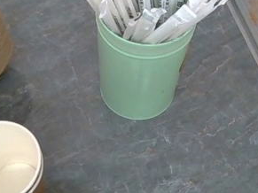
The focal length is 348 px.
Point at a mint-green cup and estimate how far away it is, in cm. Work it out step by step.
Pixel: (144, 74)
Opposite edges: (99, 67), (178, 75)
Apparent size = √((178 - 99)² + (75 - 67)²) = 79 px
Actual size ≈ 9.5 cm
Depth = focal length · actual size / apparent size = 348 · 9.5 / 79 = 41.8 cm
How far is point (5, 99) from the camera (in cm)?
49.4
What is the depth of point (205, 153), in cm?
45.3
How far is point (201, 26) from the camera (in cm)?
55.5
